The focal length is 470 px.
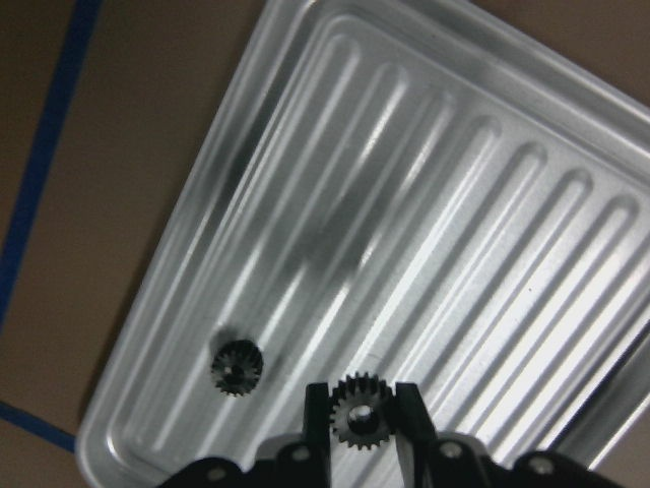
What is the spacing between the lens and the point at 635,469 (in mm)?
208

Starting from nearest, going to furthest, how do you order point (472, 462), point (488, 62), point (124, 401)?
1. point (472, 462)
2. point (488, 62)
3. point (124, 401)

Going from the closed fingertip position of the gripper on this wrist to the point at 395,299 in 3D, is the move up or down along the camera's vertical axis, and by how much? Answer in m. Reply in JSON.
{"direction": "up", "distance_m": 0.034}

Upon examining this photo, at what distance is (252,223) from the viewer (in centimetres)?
19.7

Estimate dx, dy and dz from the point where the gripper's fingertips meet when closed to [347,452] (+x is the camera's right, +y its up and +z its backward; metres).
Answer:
(-0.002, -0.039, -0.058)

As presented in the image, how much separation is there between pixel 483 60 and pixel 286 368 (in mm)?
149

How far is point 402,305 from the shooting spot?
0.199m

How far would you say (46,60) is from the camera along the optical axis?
7.53 inches

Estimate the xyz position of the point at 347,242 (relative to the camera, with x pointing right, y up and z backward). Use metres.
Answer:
(0.009, 0.001, -0.195)

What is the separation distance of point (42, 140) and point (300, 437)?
16.5 cm

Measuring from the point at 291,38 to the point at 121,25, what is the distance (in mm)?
69

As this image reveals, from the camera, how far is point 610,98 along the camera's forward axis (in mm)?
171

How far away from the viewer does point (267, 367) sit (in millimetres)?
212

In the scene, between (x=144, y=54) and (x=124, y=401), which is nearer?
(x=144, y=54)

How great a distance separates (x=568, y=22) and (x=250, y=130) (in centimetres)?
12.4

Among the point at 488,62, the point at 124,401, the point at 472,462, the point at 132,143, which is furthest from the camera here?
the point at 124,401

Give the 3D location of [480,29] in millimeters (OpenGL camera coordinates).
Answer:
(55, 77, -169)

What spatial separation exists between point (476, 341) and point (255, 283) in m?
0.097

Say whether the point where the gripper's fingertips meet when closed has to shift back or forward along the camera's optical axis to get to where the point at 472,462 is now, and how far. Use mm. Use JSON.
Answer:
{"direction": "back", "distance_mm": 51}

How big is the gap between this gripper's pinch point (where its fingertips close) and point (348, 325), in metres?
0.049

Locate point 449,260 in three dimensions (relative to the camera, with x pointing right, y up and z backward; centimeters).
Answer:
(5.0, -0.7, -19.2)

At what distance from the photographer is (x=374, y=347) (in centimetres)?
20.4

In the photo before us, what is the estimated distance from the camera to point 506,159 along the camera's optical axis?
18.1 cm

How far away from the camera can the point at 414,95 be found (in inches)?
7.03

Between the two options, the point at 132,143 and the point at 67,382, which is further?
the point at 67,382

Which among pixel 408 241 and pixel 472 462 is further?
pixel 408 241

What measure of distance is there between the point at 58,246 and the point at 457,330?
0.179 m
